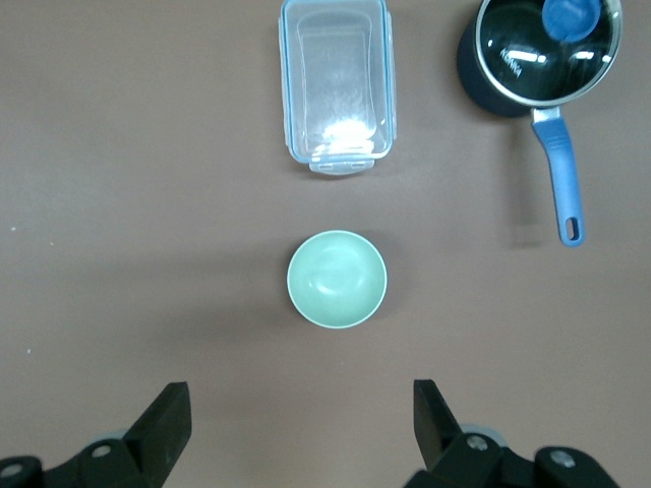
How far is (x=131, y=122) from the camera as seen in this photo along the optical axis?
0.553 metres

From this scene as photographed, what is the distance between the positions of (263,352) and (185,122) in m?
0.352

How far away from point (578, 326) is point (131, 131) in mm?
710

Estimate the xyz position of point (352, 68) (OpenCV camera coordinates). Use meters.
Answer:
(0.032, -0.235, 0.519)

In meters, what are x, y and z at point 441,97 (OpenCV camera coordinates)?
(0.159, -0.208, 0.547)

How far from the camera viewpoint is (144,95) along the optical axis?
549mm

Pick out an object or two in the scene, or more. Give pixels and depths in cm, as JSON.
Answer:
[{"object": "container", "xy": [336, 85], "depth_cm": 52.3}, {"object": "green bowl", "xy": [336, 280], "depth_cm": 57.3}, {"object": "saucepan", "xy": [538, 51], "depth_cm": 48.6}]

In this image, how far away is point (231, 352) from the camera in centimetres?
58.8

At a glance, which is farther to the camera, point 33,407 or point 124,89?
point 33,407

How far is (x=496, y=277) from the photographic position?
574 millimetres

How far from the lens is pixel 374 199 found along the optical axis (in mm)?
565

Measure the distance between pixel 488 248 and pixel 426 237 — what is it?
9.2 centimetres

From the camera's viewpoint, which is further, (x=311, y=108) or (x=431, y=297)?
(x=431, y=297)

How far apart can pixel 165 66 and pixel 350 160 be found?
0.298m

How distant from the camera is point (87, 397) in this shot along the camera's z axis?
23.46 inches

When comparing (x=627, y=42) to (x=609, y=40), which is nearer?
(x=609, y=40)

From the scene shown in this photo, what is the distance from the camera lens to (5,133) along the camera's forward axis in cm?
55.5

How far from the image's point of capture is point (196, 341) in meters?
0.587
